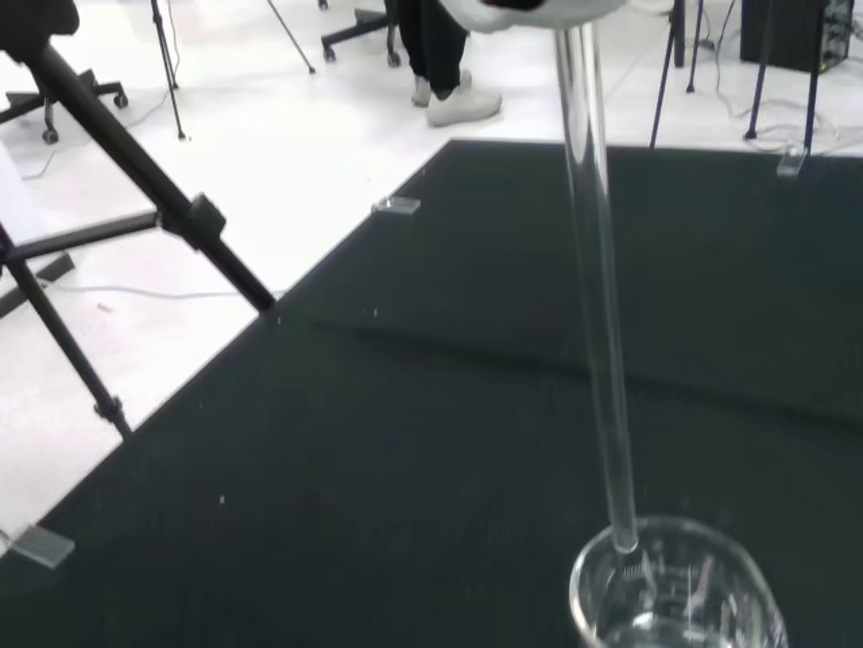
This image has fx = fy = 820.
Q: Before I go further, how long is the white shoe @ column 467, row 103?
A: Roughly 26.1 centimetres at its longest.
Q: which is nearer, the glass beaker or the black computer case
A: I'd say the glass beaker.
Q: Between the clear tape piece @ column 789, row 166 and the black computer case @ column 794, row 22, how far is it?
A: Close to 212.2 centimetres.
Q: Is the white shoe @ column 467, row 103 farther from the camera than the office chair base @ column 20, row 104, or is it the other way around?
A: The office chair base is deeper.
